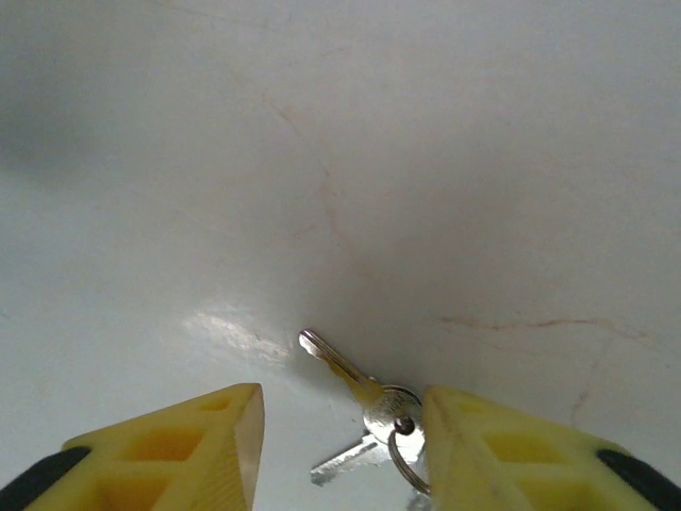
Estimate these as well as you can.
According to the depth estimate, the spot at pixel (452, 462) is 0.073 m from the camera.
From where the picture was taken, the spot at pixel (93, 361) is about 0.132 m away.
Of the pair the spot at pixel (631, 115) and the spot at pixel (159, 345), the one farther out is the spot at pixel (159, 345).
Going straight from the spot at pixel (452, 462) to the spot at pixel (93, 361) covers 0.114 m.
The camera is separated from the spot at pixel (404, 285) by 0.102 m.
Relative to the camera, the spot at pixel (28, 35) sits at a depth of 0.117 m.
